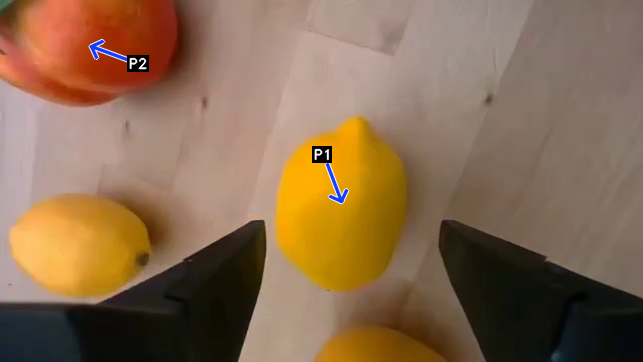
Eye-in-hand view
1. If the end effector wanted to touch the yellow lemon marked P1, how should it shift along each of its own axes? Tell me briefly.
Shift 0.4cm left, 1.0cm up and 1.1cm forward.
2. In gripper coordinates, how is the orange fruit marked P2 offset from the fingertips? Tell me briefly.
That's 9.9cm left, 6.3cm up and 3.6cm forward.
